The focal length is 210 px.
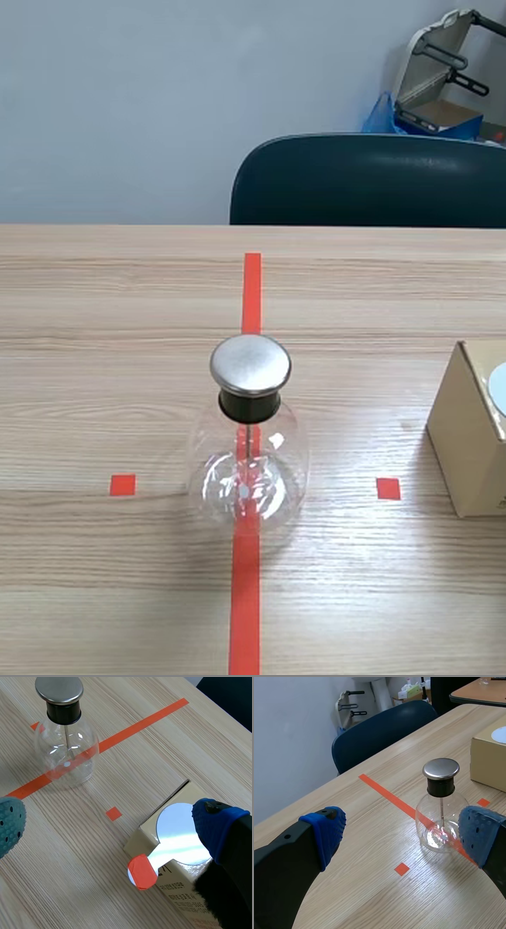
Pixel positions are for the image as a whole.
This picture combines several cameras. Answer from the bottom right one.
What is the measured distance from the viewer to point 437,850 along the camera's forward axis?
345mm

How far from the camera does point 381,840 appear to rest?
41.5 cm

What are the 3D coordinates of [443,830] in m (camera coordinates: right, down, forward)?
(0.099, 0.042, 0.319)

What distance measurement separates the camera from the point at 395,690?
234.1 cm

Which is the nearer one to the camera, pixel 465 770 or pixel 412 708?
pixel 465 770

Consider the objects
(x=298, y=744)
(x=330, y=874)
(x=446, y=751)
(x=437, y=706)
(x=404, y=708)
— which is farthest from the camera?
(x=298, y=744)

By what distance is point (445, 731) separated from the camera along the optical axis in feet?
2.199

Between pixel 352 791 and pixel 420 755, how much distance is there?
224 mm

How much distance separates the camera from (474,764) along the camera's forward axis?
439 mm

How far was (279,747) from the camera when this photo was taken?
1324mm

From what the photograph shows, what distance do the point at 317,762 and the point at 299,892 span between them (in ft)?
5.713

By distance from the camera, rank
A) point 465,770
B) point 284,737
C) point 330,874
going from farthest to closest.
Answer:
1. point 284,737
2. point 465,770
3. point 330,874

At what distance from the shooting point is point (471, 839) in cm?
11.3

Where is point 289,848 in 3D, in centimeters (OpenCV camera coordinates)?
(-3.6, 1.8, 8.3)

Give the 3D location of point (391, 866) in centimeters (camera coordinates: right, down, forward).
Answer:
(2.0, 11.3, 36.6)

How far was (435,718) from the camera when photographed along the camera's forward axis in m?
0.764

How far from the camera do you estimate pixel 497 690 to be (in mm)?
787

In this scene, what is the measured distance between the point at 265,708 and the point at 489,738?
4.352ft

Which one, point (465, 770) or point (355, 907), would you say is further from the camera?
point (465, 770)

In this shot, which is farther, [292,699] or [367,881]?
[292,699]

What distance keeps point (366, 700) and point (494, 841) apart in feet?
8.572

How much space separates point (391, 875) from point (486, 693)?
821 millimetres

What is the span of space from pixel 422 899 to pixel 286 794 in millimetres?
1290
